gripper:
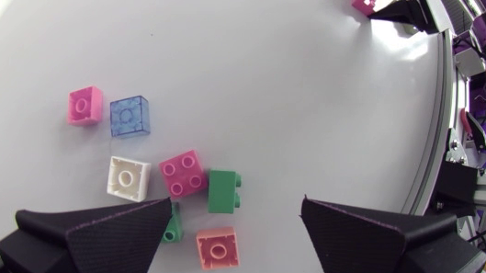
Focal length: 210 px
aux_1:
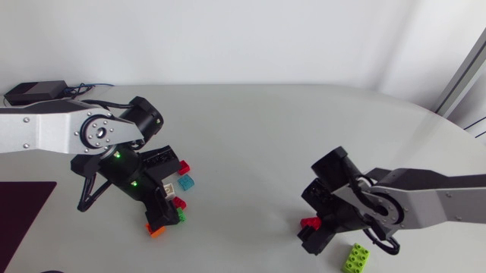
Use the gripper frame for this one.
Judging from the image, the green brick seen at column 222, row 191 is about 3.1 cm long.
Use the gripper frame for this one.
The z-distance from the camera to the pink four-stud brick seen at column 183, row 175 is 15.6 cm.
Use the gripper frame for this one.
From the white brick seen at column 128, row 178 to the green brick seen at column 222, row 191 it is 8.2 cm.
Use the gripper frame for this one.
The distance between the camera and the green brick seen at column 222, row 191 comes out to 14.6 cm.
